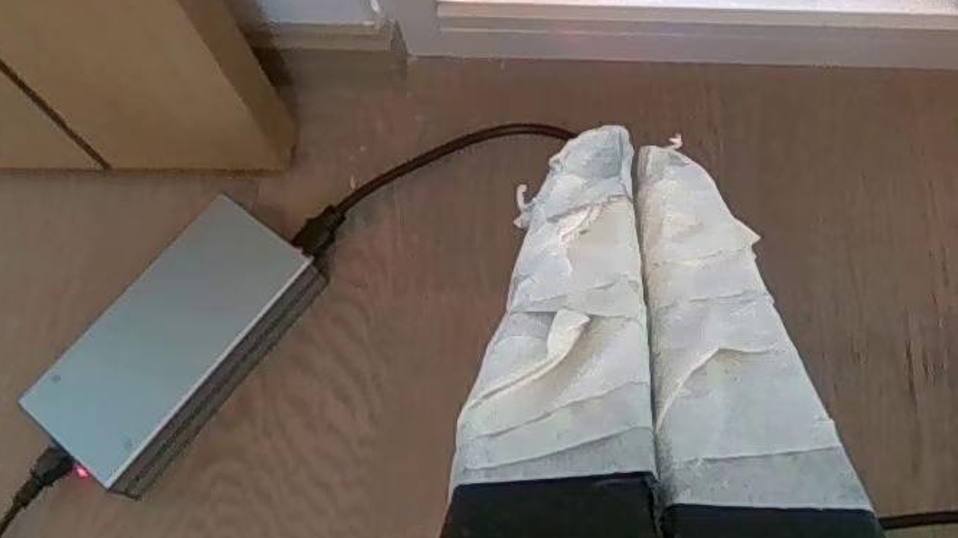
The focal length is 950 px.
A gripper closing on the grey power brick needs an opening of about 11cm.
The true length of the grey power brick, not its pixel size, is 21cm.
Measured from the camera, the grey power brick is 69cm away.
